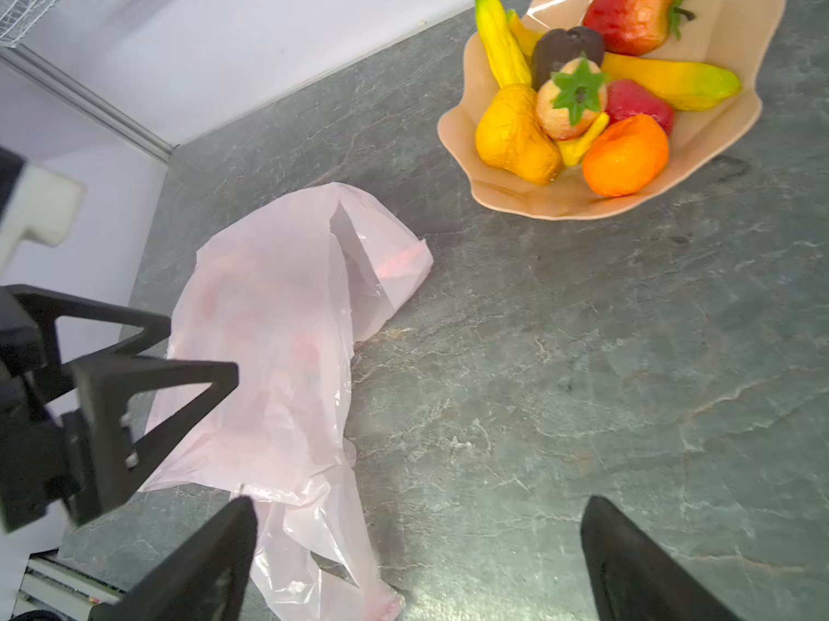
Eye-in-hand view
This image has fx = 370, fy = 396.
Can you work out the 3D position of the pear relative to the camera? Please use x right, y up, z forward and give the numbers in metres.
(0.083, 0.137, 0.313)

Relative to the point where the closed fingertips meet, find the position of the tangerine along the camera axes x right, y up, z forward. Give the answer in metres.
(0.153, 0.155, 0.173)

